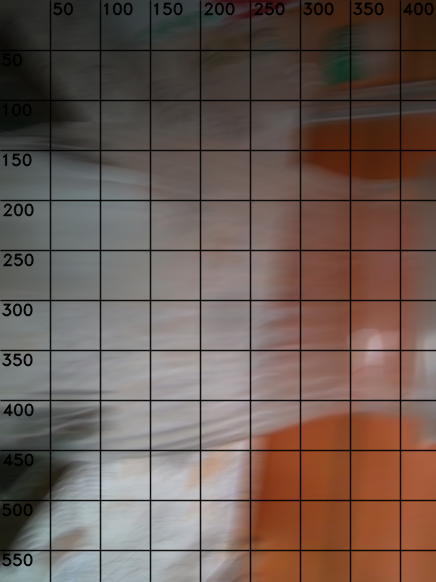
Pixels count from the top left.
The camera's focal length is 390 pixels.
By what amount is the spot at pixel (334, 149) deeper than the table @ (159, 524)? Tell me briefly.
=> Close to 321 millimeters.
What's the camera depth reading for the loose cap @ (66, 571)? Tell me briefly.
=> Somewhere near 235 millimeters.
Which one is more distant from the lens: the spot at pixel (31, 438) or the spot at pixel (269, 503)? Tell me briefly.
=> The spot at pixel (269, 503), I'd say.
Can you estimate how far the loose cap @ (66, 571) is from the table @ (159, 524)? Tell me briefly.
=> Approximately 129 millimeters.
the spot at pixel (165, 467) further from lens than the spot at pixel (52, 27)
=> Yes
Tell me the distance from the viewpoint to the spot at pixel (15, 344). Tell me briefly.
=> The spot at pixel (15, 344) sits about 60 millimeters away.
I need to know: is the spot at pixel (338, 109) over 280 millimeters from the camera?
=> Yes
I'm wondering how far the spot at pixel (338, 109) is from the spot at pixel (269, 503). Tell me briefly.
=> Just about 654 millimeters.
